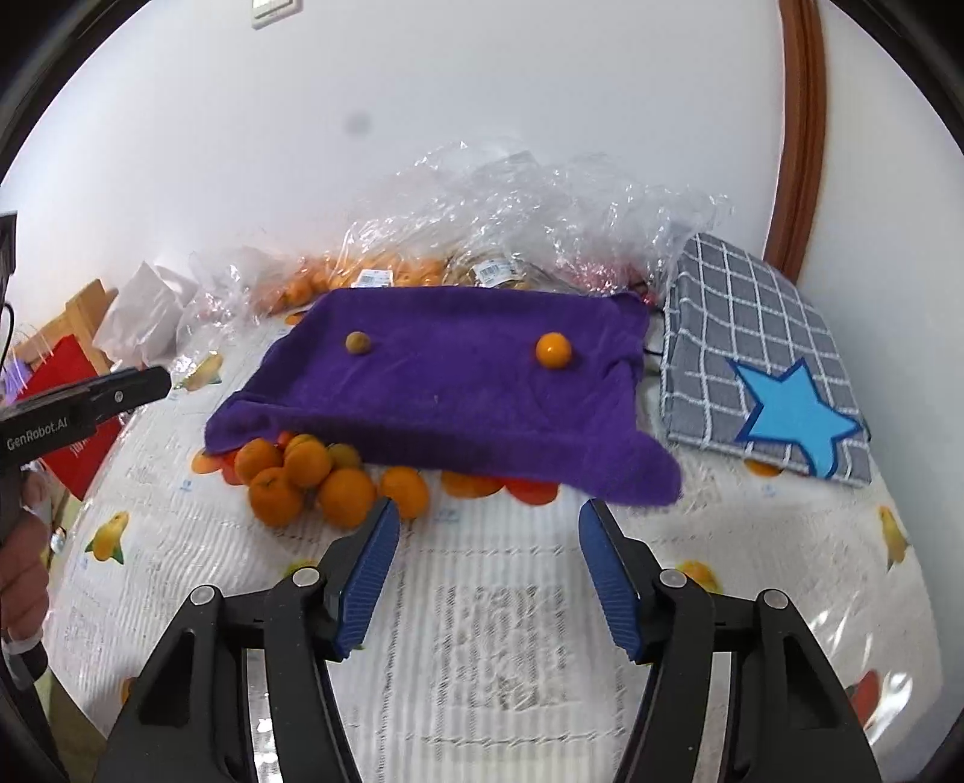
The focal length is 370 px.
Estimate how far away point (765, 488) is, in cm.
22.8
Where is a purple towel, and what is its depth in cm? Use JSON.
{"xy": [450, 389], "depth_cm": 31.8}
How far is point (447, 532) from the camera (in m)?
0.228
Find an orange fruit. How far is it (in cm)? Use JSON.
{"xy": [346, 496], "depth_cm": 21.9}
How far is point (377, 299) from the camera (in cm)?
40.2
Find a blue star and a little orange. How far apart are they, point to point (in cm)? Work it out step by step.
Blue star: pixel (791, 411), depth ≈ 25.5 cm
Little orange: pixel (403, 485), depth ≈ 22.6 cm
Difference in the image plane ≈ 33.2 cm
Depth difference = 25.5 - 22.6 = 2.9 cm
Total distance = √(difference in the image plane² + depth difference²) = √(33.2² + 2.9²) = 33.3 cm
